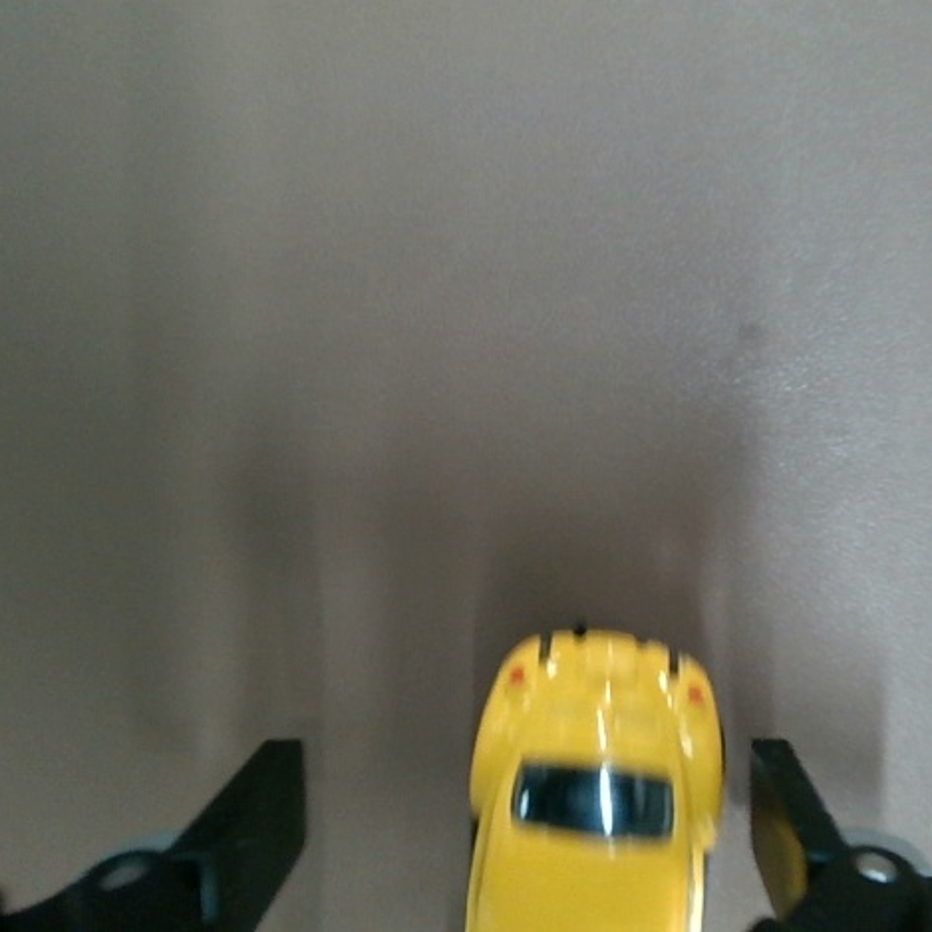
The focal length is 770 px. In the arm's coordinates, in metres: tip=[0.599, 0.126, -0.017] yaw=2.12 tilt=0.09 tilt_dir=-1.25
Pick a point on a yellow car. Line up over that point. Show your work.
Yellow car: at (599, 752)
Spot straight below the gripper: (528, 754)
Offset right in the image ≈ 0.018 m
Offset up in the image ≈ 0.018 m
Image right, in the arm's axes = (cos(yaw), sin(yaw)) = (cos(2.12), sin(2.12)) = (-0.522, 0.853)
Image up, in the arm's axes = (-sin(yaw), cos(yaw)) = (-0.853, -0.522)
Move = offset right · image right + offset up · image up = 0.018 · (-0.522, 0.853) + 0.018 · (-0.853, -0.522) = (-0.025, 0.006) m
Goal = tip + move = (0.599, 0.126) + (-0.025, 0.006) = (0.574, 0.132) m
Length of the move = √((-0.025)² + 0.006²) = 0.026 m
Lined up before moving (within 0.02 m)? 0.026 ≥ 0.02, so no
